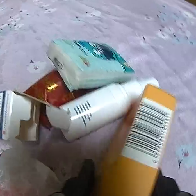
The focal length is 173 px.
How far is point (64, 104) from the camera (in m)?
0.135
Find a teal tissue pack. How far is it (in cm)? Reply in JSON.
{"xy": [91, 64], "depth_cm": 13.3}
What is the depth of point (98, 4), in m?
0.284
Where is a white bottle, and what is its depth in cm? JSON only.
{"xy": [99, 109], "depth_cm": 13.6}
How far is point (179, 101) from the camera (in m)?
0.173
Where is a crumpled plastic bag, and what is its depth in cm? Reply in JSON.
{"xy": [4, 185], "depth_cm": 8.6}
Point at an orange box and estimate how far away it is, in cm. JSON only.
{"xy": [136, 165], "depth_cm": 9.4}
